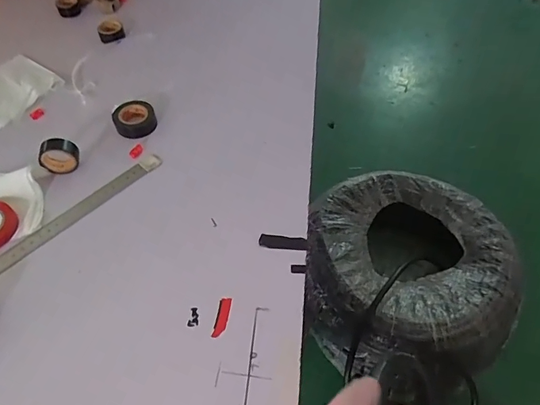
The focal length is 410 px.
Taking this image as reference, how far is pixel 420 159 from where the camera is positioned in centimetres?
177.6

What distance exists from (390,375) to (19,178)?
2.742 ft

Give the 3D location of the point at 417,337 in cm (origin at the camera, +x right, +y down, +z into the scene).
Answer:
(31.4, 28.6, 87.1)

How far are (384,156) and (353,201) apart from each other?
73.3 cm

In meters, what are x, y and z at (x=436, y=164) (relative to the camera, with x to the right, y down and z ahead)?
(0.726, -0.164, 1.788)

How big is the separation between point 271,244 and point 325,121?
1278 millimetres

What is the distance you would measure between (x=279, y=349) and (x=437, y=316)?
2.187ft

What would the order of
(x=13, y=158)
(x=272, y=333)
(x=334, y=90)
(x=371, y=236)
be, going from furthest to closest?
(x=334, y=90) → (x=371, y=236) → (x=13, y=158) → (x=272, y=333)

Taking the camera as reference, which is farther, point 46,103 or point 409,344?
point 409,344

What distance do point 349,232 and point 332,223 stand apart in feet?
0.157

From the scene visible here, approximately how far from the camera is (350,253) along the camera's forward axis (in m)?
1.014

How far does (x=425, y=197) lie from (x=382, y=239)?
0.174 metres

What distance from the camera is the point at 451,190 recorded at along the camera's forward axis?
1.122 metres

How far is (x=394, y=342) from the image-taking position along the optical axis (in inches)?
34.61

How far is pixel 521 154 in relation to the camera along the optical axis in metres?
1.694

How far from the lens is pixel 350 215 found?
1076 mm

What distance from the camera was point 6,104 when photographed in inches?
21.87

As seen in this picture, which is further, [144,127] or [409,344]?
[409,344]

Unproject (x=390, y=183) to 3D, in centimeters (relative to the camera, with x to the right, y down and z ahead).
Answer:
(33.3, -5.2, 113.7)

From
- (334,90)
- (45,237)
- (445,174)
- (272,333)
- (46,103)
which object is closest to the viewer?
(272,333)

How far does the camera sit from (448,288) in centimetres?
96.8

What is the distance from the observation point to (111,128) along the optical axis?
52.0 centimetres
